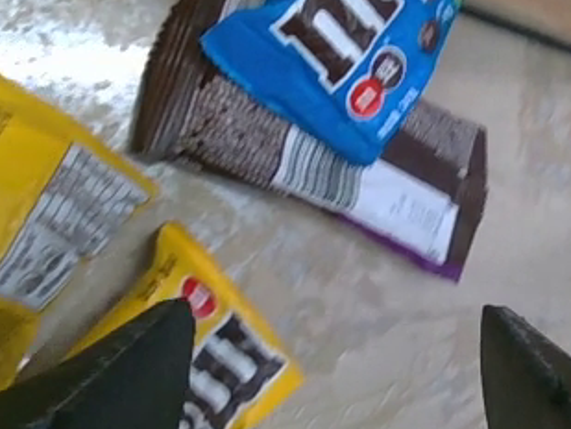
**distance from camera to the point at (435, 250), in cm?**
about 25.7 centimetres

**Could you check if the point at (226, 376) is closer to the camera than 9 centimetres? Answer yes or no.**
no

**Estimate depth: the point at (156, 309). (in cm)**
about 14.1 centimetres

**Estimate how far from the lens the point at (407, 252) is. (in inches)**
about 10.0 inches

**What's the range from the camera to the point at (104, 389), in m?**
about 0.103 metres

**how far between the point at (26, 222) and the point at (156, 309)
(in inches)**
about 1.9 inches

